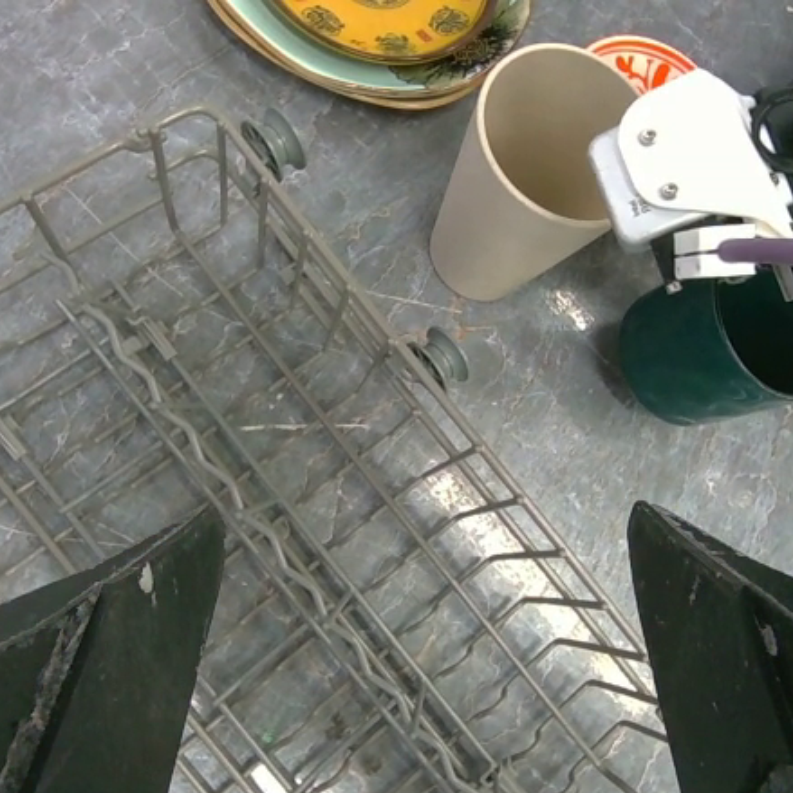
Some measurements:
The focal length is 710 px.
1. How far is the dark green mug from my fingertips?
approx 0.24 m
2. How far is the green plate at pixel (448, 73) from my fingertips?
approx 0.34 m
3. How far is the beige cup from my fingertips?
approx 0.19 m
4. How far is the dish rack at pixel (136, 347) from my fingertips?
approx 0.26 m
